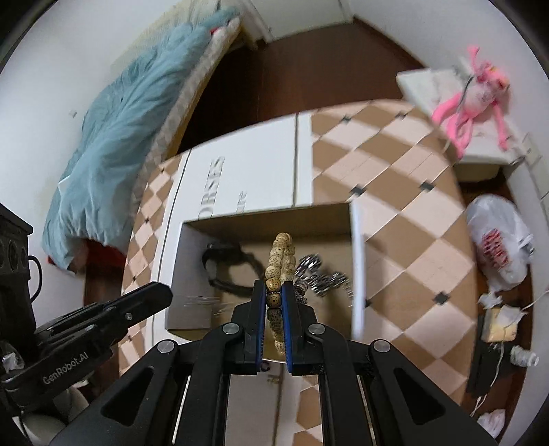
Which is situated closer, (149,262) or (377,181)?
(377,181)

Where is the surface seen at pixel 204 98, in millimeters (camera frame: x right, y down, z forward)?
(-569, -1129, 1447)

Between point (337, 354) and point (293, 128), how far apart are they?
12.01 inches

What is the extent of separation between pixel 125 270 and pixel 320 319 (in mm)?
398

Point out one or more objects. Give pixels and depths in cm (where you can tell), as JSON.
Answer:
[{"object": "rumpled teal quilt", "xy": [120, 113], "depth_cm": 48.0}, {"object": "white plastic bag", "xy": [498, 247]}, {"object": "pink plush toy", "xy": [470, 100]}, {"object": "falling silver chain", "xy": [202, 302]}]

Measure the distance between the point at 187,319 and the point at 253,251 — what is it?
111mm

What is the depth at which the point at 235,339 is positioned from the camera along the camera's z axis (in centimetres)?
7.3

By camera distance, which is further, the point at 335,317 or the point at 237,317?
the point at 335,317

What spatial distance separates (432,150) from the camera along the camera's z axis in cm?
19.2

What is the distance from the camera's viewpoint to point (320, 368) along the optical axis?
0.066m

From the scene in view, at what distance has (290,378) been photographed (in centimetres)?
18.3

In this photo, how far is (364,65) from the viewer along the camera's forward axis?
0.893m

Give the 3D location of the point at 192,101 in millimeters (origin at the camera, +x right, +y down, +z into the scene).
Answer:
(-307, -505, 653)

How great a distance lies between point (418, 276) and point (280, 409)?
201 mm

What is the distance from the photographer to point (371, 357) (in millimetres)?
63

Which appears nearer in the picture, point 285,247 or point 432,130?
point 285,247

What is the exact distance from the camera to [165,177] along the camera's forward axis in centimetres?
40.1

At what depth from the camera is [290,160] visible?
273 millimetres
